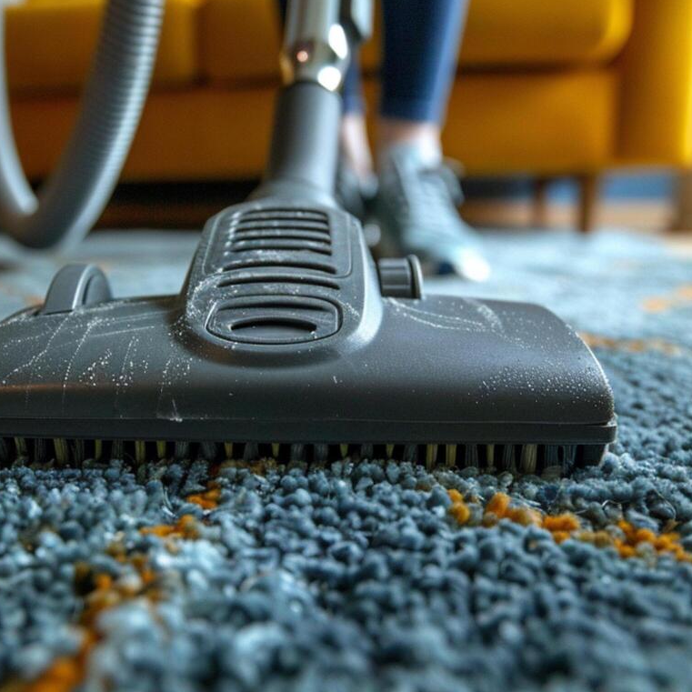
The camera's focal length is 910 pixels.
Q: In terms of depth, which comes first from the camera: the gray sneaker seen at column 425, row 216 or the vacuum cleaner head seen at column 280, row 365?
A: The vacuum cleaner head is the nearer one.
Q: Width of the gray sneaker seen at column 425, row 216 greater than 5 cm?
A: yep
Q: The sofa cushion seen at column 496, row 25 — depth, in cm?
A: Looks like 130.7 cm.
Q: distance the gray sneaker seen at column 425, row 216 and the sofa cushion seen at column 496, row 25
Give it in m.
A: My estimate is 0.580 m.
